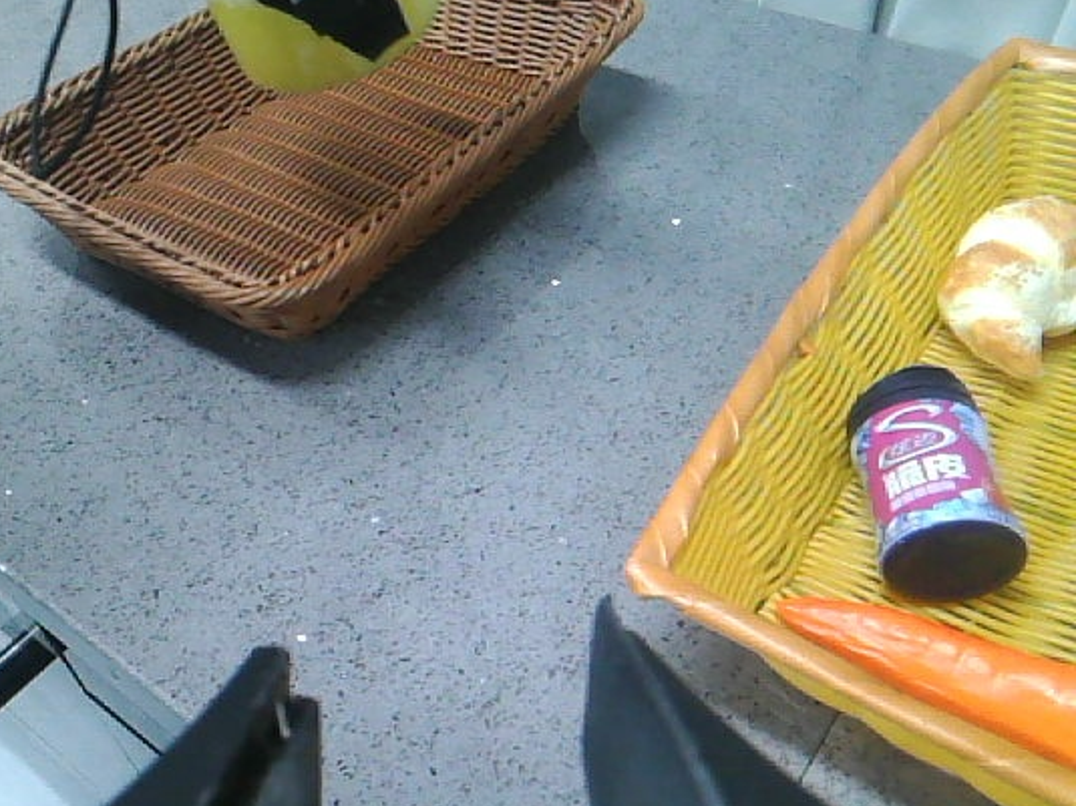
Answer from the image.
What's the end-to-end length of the dark jar? Measure in centimeters.

8.7 cm

camera to the croissant distance pls
Measure in centimeters.

42.3 cm

What depth would a depth sensor at the camera report for the yellow basket @ (761, 523)? Measure in centimeters.

36.7 cm

what depth is the pink label at
Measure in centimeters.

36.1 cm

